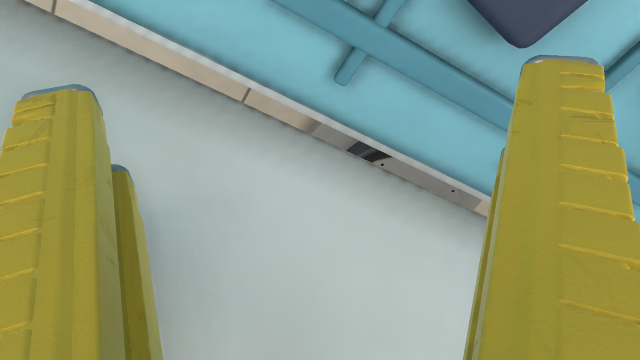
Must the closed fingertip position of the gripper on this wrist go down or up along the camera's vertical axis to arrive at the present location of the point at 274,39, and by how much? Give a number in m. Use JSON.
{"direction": "up", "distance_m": 0.054}

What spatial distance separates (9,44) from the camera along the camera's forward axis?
0.663 ft

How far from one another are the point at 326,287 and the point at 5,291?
14.2 cm

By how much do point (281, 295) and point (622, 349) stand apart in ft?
0.462

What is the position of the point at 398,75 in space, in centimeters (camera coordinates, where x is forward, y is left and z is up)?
(24.0, -4.1, 5.5)

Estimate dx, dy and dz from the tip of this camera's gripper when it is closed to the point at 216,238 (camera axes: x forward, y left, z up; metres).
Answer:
(0.044, 0.040, -0.040)

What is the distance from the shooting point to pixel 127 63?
234mm

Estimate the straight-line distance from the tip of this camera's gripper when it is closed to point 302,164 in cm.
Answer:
10.8

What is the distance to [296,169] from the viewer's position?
248 mm

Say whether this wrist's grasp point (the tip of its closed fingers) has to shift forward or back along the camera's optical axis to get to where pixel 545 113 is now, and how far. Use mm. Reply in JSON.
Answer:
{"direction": "back", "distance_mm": 41}

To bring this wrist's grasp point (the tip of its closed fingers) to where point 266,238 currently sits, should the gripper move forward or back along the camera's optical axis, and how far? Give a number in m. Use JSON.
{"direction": "forward", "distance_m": 0.058}

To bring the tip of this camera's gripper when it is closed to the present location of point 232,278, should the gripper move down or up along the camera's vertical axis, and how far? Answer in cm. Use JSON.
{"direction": "down", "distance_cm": 5.5}

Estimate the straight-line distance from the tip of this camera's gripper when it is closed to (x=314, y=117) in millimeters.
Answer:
261

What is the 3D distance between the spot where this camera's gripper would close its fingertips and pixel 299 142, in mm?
121

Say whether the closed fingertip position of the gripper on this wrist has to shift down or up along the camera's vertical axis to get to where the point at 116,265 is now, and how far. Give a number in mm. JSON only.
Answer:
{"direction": "down", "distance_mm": 34}

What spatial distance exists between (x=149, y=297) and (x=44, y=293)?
4.5cm

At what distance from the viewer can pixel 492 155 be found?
0.275 m

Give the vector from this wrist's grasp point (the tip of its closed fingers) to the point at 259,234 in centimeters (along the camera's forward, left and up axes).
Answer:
(5.7, 2.4, -4.0)

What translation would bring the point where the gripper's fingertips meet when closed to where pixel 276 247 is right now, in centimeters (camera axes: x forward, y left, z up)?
(5.8, 1.6, -4.6)

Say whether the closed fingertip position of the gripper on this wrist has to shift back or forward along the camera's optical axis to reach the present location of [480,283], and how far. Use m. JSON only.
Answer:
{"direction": "back", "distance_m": 0.038}
